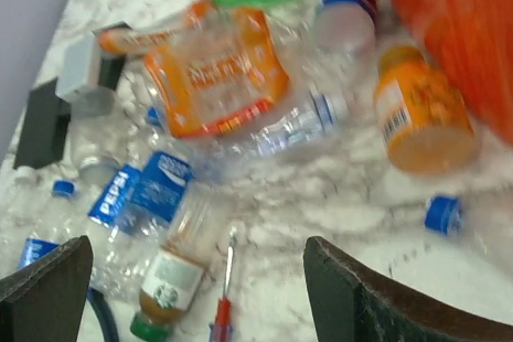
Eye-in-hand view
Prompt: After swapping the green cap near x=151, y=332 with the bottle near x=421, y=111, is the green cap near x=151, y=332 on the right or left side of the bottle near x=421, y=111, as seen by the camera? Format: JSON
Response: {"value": "right"}

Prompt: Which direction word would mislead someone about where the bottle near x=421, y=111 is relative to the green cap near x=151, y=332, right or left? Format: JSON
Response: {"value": "left"}

